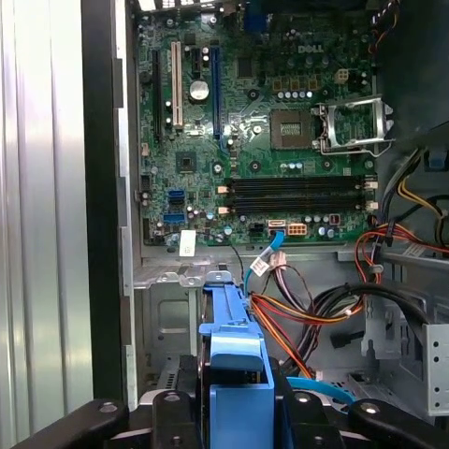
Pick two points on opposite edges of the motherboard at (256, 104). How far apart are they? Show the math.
True span ≈ 22.3 cm
Opposite edges: (255, 30), (258, 242)
Span in pixels = √((258 − 255)² + (242 − 30)²) = 212 px
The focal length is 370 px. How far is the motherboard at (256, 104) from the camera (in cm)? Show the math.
Depth = focal length × true span ÷ span in pixels = 370 × 22.3 ÷ 212 = 38.9 cm
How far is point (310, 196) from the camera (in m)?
0.383
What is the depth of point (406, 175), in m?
0.367
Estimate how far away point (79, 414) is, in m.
0.101
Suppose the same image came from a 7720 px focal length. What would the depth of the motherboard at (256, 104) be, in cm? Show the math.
Depth = focal length × true span ÷ span in pixels = 7720 × 22.3 ÷ 212 = 812.1 cm
